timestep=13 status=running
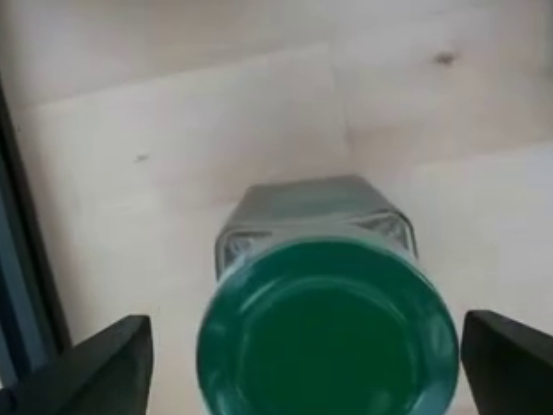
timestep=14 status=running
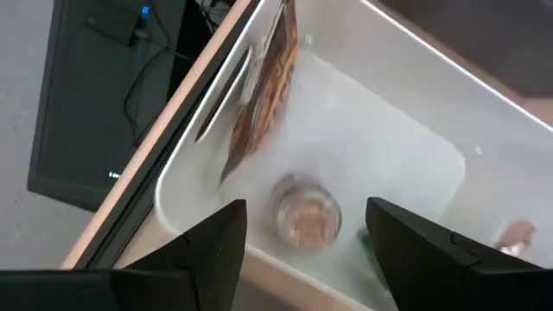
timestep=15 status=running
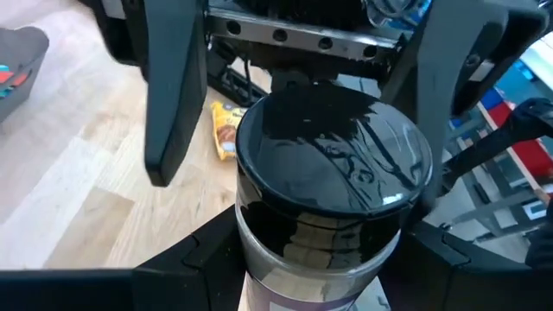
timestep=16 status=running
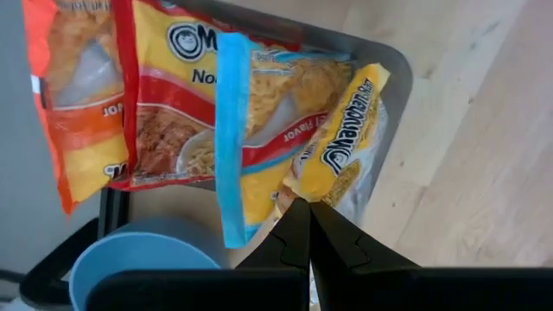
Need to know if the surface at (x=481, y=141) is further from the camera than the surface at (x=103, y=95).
Yes
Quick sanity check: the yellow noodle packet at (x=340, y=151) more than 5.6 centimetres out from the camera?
Yes
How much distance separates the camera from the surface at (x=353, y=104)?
Roughly 13.4 centimetres
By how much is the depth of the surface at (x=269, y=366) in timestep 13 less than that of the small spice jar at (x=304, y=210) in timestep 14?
6.0 centimetres
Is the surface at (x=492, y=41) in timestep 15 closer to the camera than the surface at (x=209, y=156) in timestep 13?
Yes
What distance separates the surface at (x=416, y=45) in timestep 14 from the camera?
Roughly 13.7 centimetres
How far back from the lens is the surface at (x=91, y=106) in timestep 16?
Roughly 14.4 centimetres
